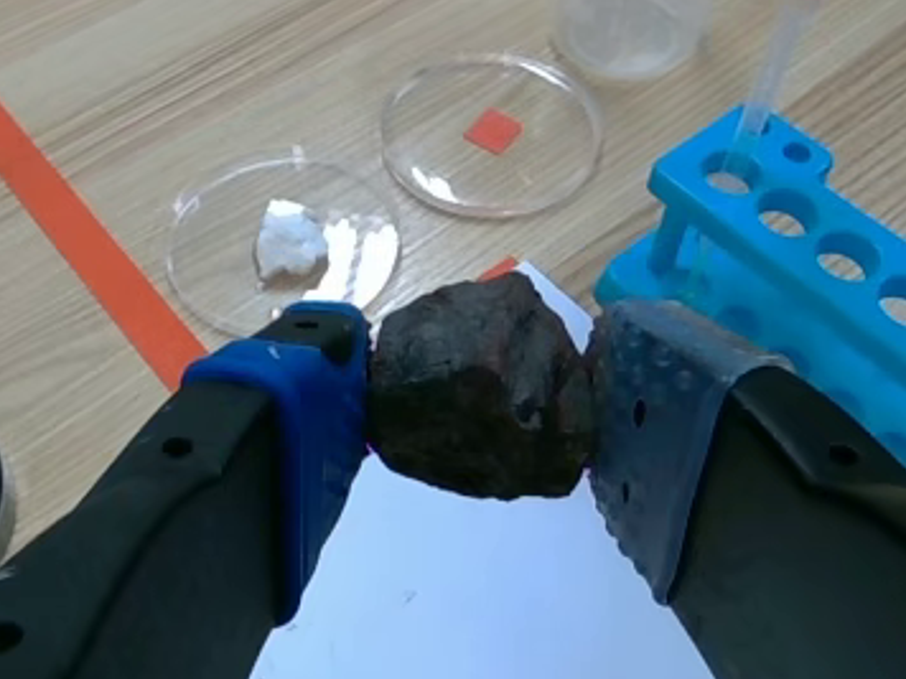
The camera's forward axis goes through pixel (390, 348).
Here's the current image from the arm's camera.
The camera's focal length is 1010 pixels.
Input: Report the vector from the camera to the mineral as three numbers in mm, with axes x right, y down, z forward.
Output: (12, 4, 129)
